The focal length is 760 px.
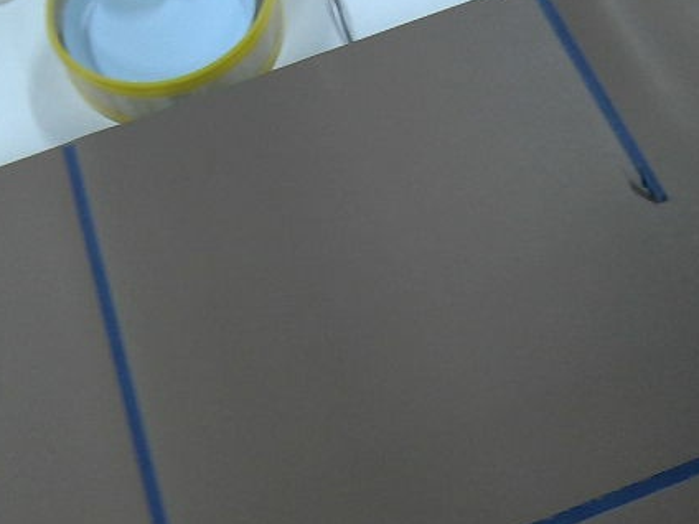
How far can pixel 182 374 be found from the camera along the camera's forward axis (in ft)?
1.730

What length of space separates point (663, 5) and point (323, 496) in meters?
0.462

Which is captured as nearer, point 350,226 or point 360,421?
point 360,421

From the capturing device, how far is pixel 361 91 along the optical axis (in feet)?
1.993

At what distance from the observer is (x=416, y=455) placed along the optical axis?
19.69 inches

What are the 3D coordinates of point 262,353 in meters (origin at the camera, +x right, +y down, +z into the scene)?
(-0.061, 0.064, 0.530)

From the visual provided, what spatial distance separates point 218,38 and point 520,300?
0.318 metres

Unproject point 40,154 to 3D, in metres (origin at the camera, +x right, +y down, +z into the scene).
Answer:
(-0.242, -0.084, 0.594)

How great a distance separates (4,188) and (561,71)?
17.37 inches

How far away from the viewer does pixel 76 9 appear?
0.628m

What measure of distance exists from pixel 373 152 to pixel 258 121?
0.095 metres

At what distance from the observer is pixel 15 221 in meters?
0.577

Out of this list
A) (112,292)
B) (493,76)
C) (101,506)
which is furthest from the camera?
(493,76)

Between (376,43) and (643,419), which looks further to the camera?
(376,43)

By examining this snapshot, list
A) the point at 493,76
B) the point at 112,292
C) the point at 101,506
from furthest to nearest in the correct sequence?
the point at 493,76 > the point at 112,292 > the point at 101,506

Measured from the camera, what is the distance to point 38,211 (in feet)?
1.902

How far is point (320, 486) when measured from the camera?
495mm

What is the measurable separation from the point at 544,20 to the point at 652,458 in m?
0.347

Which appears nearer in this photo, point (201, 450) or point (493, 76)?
point (201, 450)

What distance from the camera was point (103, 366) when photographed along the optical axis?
53.1 centimetres

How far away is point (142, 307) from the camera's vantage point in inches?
21.53

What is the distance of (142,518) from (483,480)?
224mm

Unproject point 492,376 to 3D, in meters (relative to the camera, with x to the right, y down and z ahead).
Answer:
(0.096, 0.077, 0.517)
